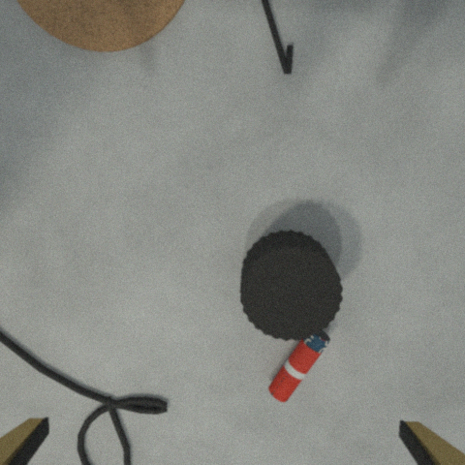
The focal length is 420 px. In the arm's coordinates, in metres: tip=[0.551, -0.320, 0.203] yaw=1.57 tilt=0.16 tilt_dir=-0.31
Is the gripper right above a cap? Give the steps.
Cap: pixel (290, 286)
Spot straight below the gripper: (240, 253)
Gap right in the image ≈ 0.027 m
Gap up in the image ≈ -0.007 m
Image right, in the arm's axes = (cos(yaw), sin(yaw)) = (cos(1.57), sin(1.57)) = (0.001, 1.000)
Image up, in the arm's axes = (-sin(yaw), cos(yaw)) = (-1.000, 0.001)
Move = gap right * image right + gap up * image up = 0.027 * (0.001, 1.000) + (-0.007) * (-1.000, 0.001) = (0.007, 0.027) m
Target = tip + move = (0.551, -0.320) + (0.007, 0.027) = (0.558, -0.293) m
Length of the move = sqrt(0.007^2 + 0.027^2) = 0.028 m
Lined up (within 0.02 m)? 0.028 >= 0.02, so no
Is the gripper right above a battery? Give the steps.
Battery: pixel (297, 365)
Spot straight below the gripper: (240, 253)
Gap right in the image ≈ 0.037 m
Gap up in the image ≈ -0.066 m
Image right, in the arm's axes = (cos(yaw), sin(yaw)) = (cos(1.57), sin(1.57)) = (0.001, 1.000)
Image up, in the arm's axes = (-sin(yaw), cos(yaw)) = (-1.000, 0.001)
Move = gap right * image right + gap up * image up = 0.037 * (0.001, 1.000) + (-0.066) * (-1.000, 0.001) = (0.066, 0.037) m
Target = tip + move = (0.551, -0.320) + (0.066, 0.037) = (0.617, -0.283) m
Length of the move = sqrt(0.066^2 + 0.037^2) = 0.076 m
Lined up (within 0.02 m)? 0.076 >= 0.02, so no
